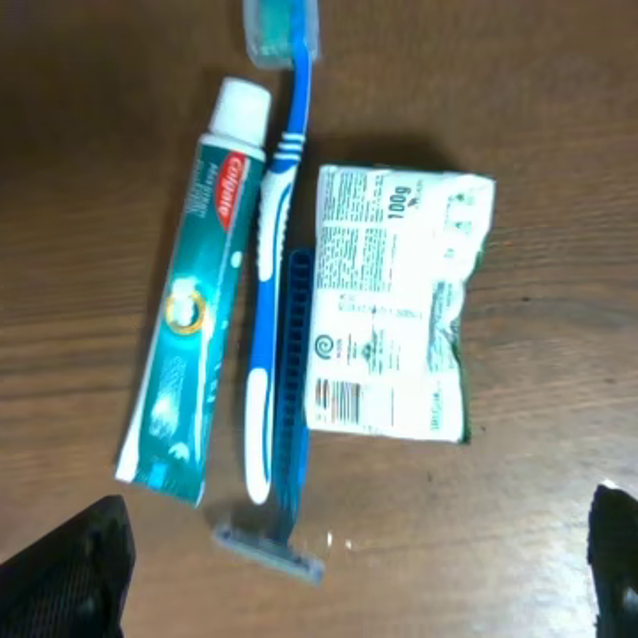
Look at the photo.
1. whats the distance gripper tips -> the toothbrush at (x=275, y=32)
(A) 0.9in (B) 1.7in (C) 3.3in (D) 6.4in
(D)
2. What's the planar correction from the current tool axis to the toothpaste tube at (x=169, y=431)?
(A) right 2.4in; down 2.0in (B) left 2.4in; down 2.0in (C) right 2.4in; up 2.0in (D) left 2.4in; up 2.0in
(B)
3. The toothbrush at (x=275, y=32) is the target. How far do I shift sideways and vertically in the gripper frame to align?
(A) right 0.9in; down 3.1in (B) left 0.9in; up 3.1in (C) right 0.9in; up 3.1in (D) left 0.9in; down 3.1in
(B)
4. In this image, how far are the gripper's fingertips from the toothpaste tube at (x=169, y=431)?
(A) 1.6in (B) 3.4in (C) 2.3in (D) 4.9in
(D)
